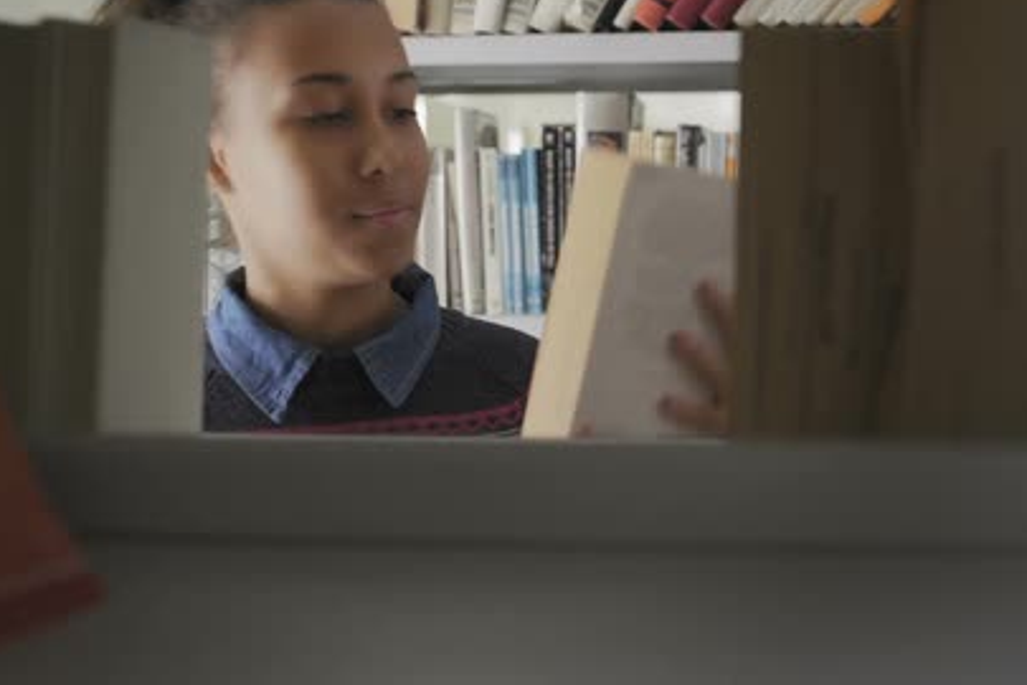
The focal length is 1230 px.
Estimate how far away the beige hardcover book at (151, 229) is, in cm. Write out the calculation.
Edges: (166, 27), (148, 433)
Real size ≈ 21.4 cm
Size in the image = √((166 − 148)² + (433 − 27)²) = 406 px
Distance from the camera = focal length × real size / size in the image = 1230 × 21.4 / 406 = 64.8 cm
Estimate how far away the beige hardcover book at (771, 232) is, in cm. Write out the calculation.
Edges: (779, 27), (769, 435)
Real size ≈ 19.2 cm
Size in the image = √((779 − 769)² + (435 − 27)²) = 408 px
Distance from the camera = focal length × real size / size in the image = 1230 × 19.2 / 408 = 57.9 cm
